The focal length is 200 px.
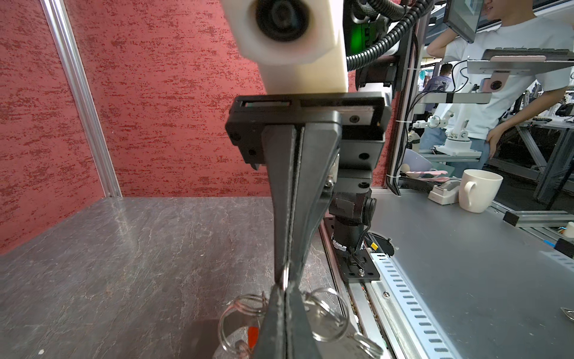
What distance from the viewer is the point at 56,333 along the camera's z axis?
294mm

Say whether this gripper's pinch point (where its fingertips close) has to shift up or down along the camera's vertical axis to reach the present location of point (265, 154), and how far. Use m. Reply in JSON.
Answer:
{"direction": "up", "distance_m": 0.064}

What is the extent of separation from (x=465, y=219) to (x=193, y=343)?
27.43 inches

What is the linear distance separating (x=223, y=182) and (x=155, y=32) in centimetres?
47.0

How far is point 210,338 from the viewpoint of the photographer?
0.290 m

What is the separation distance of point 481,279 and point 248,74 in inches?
28.48

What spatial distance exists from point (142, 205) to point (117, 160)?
216 millimetres

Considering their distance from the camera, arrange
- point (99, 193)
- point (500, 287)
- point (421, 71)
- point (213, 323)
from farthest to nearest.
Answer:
point (99, 193)
point (421, 71)
point (500, 287)
point (213, 323)

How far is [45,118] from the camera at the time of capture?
54.1 centimetres

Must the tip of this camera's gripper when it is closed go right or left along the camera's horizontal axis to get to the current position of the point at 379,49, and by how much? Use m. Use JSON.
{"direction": "right", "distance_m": 0.074}

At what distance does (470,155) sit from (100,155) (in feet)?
5.293

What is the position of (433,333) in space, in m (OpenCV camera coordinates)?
(0.217, 0.211, 0.294)

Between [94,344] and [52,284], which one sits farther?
[52,284]

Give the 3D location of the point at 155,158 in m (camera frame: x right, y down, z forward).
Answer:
(-0.456, -0.066, 0.715)

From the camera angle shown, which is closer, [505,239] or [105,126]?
[505,239]

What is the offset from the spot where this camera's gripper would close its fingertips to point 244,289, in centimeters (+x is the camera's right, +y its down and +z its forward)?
(-7.0, 13.5, 26.7)

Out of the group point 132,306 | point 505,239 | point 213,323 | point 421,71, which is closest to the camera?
point 213,323

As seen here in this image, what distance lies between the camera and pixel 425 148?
1.166 metres

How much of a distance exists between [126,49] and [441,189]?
1045mm

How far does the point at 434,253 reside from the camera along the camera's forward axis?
441 mm

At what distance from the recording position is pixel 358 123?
0.417ft

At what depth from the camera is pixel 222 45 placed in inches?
23.70

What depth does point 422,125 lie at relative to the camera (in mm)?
1091

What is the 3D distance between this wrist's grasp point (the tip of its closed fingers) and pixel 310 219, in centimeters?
3.5

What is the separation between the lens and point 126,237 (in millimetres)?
494

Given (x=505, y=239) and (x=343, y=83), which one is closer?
(x=343, y=83)

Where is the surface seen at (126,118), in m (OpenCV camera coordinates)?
(-0.524, -0.185, 0.668)
